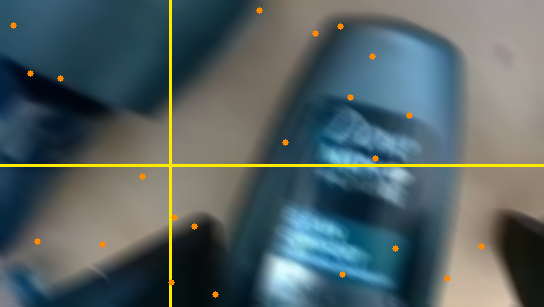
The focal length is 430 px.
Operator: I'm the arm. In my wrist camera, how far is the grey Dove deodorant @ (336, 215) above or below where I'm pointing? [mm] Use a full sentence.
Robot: In the tool frame, the up-or-down offset from the tool line to the grey Dove deodorant @ (336, 215) is 17 millimetres up.
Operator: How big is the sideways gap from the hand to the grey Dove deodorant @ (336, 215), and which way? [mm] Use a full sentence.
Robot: For the fingers to line up with the grey Dove deodorant @ (336, 215), the hand should shift 9 millimetres to the left.
